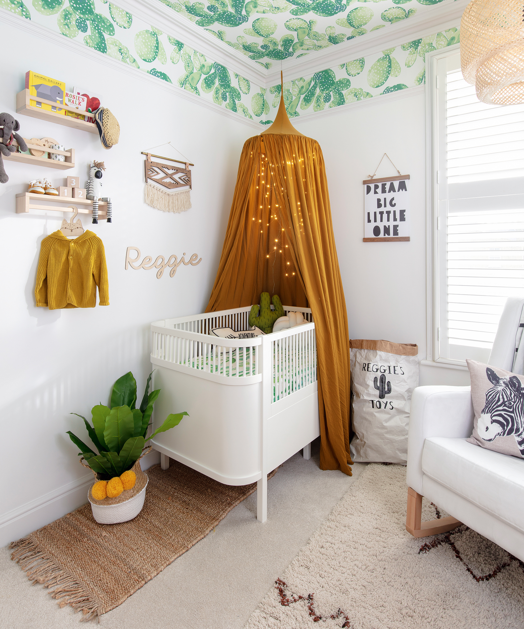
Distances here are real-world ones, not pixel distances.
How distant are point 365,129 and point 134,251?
5.75 feet

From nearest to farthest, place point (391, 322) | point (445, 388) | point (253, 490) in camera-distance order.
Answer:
point (445, 388), point (253, 490), point (391, 322)

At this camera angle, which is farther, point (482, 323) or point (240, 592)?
point (482, 323)

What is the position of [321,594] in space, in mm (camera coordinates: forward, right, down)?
(1475, 231, 1077)

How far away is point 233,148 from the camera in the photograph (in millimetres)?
2801

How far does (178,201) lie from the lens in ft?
7.93

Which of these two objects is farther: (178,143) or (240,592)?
(178,143)

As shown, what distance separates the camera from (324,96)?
278 cm

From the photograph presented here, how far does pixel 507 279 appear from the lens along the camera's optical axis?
2.16m

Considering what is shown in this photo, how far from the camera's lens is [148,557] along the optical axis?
165 cm

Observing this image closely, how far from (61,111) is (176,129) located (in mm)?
770

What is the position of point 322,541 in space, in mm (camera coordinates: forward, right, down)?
(1750, 279, 1040)

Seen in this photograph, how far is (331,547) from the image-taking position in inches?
67.5

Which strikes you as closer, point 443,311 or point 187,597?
point 187,597

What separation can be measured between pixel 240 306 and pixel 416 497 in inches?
63.3

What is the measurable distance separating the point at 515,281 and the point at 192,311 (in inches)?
76.7

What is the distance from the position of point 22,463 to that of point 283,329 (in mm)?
1548

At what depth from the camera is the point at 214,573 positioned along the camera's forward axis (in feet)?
5.19

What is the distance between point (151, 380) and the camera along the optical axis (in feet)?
7.32

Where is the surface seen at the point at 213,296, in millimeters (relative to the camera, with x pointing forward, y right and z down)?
(2609, -328, -122)

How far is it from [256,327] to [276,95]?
189 centimetres

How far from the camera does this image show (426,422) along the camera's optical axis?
1.69 meters

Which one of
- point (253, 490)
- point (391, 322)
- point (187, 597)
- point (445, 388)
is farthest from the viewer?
point (391, 322)
